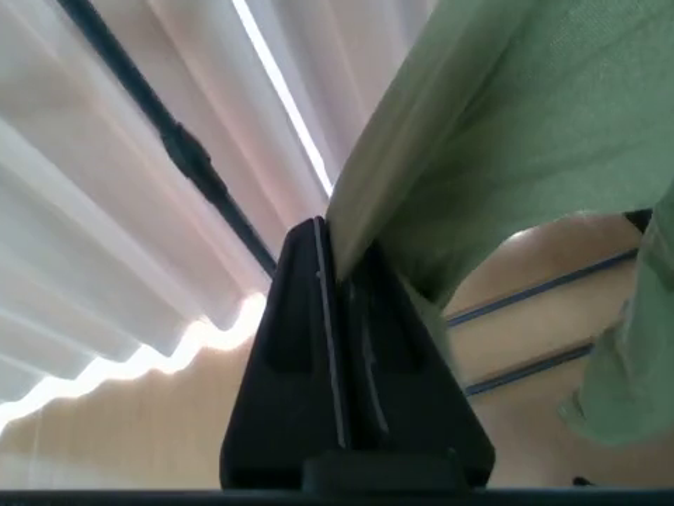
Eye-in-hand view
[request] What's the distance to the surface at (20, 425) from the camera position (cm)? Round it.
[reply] From the viewpoint of this photo, the surface at (20, 425) is 132 centimetres away.
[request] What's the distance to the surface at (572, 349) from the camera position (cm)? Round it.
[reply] From the viewpoint of this photo, the surface at (572, 349) is 100 centimetres away.
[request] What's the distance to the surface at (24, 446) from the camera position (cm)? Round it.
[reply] From the viewpoint of this photo, the surface at (24, 446) is 128 centimetres away.
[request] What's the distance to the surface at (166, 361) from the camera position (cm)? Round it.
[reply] From the viewpoint of this photo, the surface at (166, 361) is 128 centimetres away.
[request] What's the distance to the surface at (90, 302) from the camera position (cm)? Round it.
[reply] From the viewpoint of this photo, the surface at (90, 302) is 100 centimetres away.
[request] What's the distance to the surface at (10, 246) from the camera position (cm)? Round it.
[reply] From the viewpoint of this photo, the surface at (10, 246) is 82 centimetres away.
